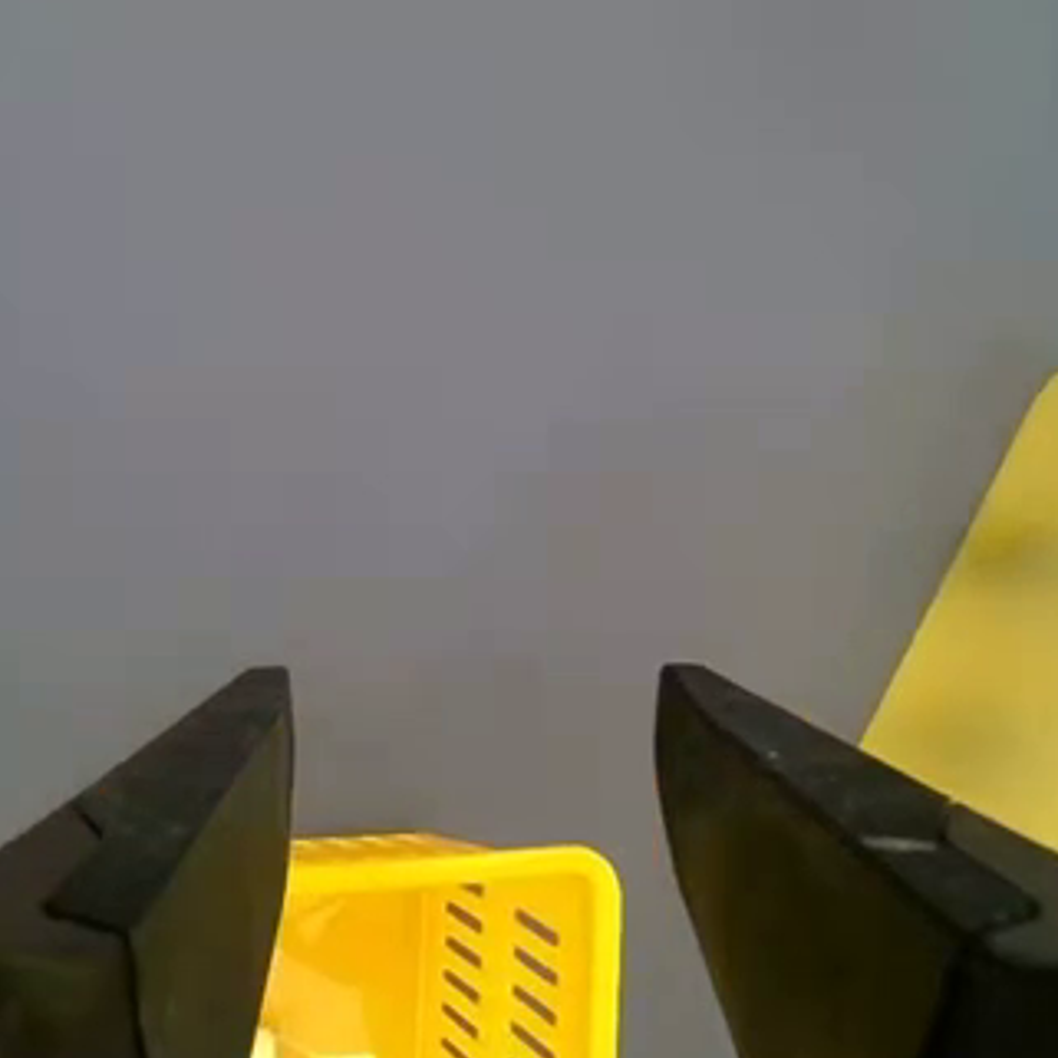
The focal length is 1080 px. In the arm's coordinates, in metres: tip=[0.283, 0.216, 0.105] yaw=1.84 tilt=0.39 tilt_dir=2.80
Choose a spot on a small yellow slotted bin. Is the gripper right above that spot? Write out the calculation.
Small yellow slotted bin: at (443, 950)
Where the gripper would land: (313, 599)
Gap right in the picture: about 0.025 m
Gap up in the picture: about -0.072 m
Picture right, in the arm's axes = (cos(yaw), sin(yaw)) = (cos(1.84), sin(1.84)) = (-0.266, 0.964)
Picture up, in the arm's axes = (-sin(yaw), cos(yaw)) = (-0.964, -0.266)
Move = gap right * picture right + gap up * picture up = 0.025 * (-0.266, 0.964) + (-0.072) * (-0.964, -0.266) = (0.063, 0.043) m
Target = tip + move = (0.283, 0.216) + (0.063, 0.043) = (0.346, 0.259) m
Distance to move = sqrt(0.063^2 + 0.043^2) = 0.076 m
Lined up (within 0.02 m)? 0.076 >= 0.02, so no
